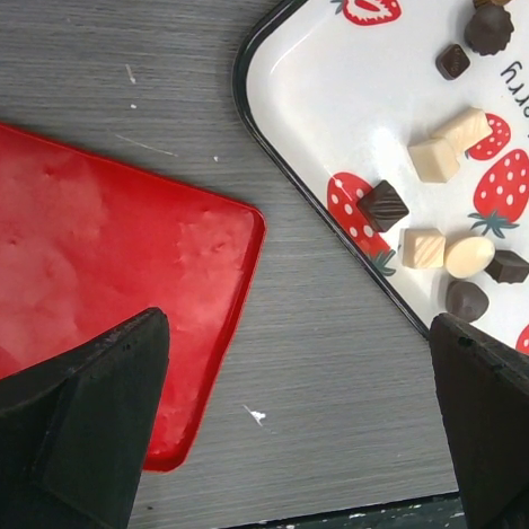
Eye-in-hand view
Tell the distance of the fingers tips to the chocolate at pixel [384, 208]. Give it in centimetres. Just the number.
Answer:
18.8
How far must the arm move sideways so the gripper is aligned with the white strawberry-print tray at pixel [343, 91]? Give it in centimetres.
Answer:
right: 2.7
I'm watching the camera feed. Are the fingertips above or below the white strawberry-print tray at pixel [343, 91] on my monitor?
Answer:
below
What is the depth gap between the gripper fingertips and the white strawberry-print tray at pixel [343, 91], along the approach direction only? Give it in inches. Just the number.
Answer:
7.7
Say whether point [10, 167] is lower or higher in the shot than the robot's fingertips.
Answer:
higher
